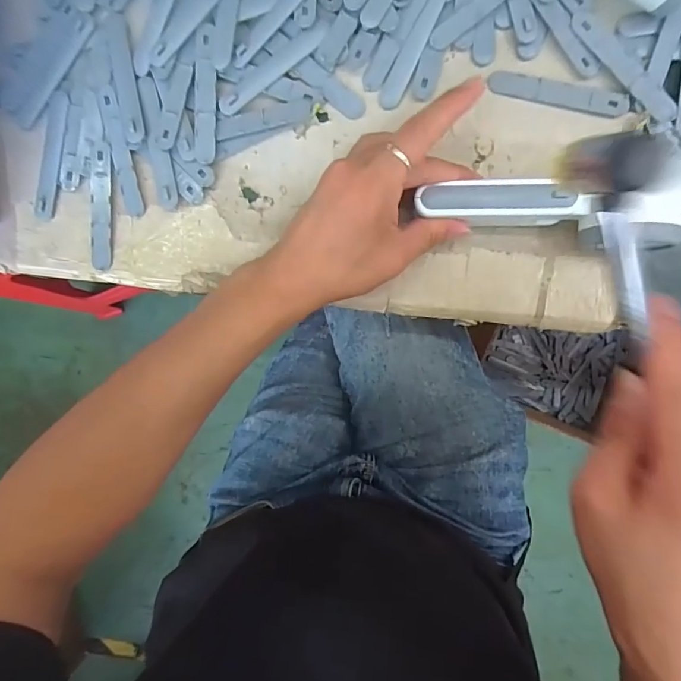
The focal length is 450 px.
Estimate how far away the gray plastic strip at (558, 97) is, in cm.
31.8
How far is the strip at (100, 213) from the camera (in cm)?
34.0
